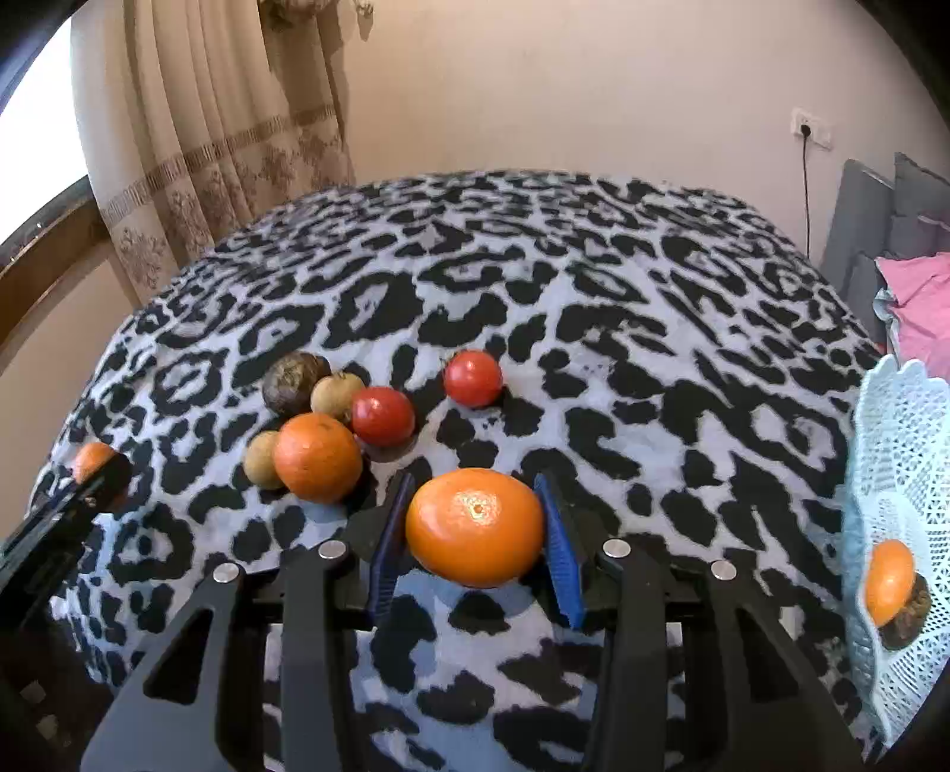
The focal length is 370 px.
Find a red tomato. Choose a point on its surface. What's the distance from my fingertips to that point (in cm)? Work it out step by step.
Where the fingertips would meet: pixel (473, 490), depth ≈ 12.9 cm
Red tomato: pixel (383, 416), depth ≈ 15.3 cm
Ahead = object depth − fingertip depth = 15.3 − 12.9 = 2.4 cm
Right of the fingertips ≈ -3.8 cm
Down from the fingertips ≈ -2.5 cm
Total distance = √(ahead² + right² + down²) = √(2.4² + (-3.8)² + (-2.5)²) = 5.1 cm
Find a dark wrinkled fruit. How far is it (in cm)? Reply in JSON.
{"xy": [294, 383], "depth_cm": 17.4}
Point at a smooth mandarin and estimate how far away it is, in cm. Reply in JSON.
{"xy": [475, 526], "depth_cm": 9.2}
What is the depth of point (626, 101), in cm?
71.3
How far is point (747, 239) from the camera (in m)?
0.27
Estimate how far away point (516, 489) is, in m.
0.10
